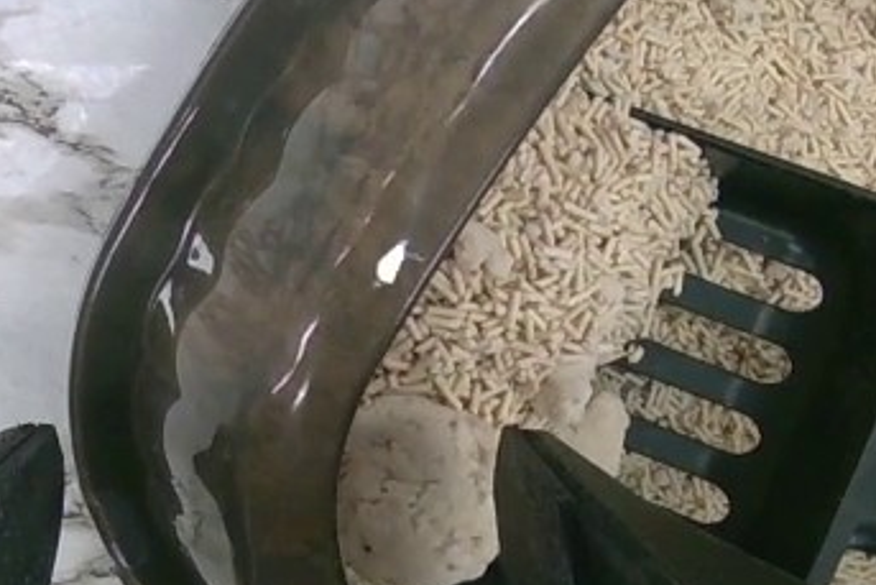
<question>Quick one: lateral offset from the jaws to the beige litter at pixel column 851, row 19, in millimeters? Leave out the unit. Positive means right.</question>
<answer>133</answer>
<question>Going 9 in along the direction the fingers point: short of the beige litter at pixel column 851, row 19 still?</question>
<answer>no</answer>
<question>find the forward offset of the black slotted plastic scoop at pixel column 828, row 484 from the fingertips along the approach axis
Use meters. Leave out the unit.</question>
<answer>0.014</answer>
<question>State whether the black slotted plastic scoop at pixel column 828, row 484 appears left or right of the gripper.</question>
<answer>right</answer>
